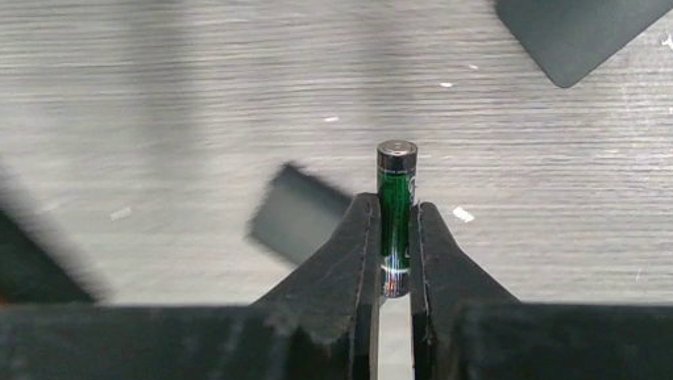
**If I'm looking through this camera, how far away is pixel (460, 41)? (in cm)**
19.4

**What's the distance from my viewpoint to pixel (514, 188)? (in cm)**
21.0

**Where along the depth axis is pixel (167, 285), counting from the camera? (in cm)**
26.8

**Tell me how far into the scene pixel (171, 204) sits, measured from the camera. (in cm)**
25.0

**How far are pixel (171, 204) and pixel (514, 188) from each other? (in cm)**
14.1

